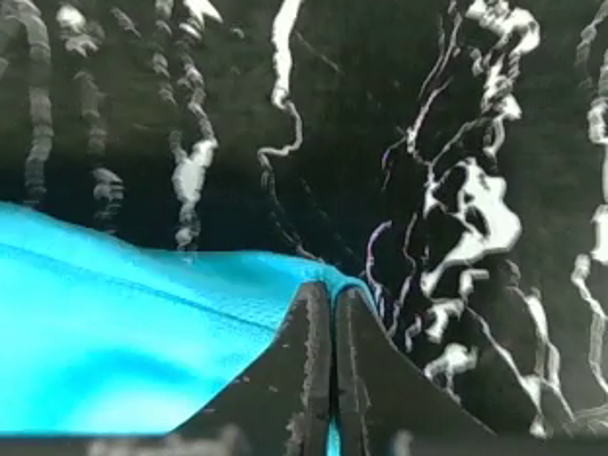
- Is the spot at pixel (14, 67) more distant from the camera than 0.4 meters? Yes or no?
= no
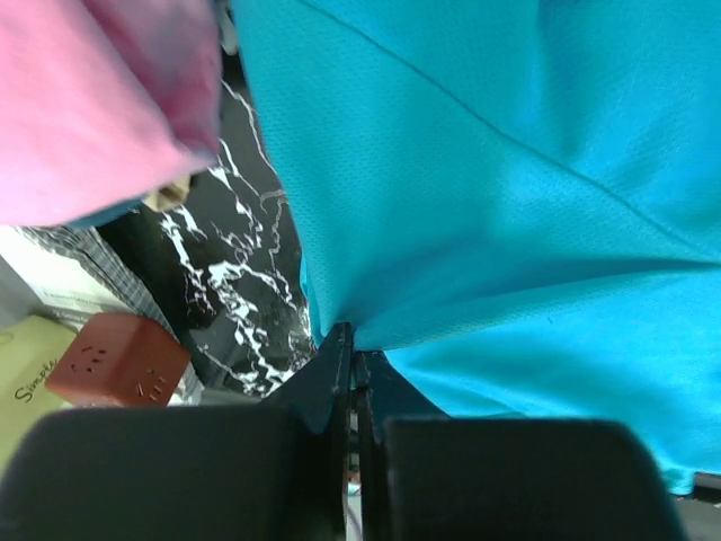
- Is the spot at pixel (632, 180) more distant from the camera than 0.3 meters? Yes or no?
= no
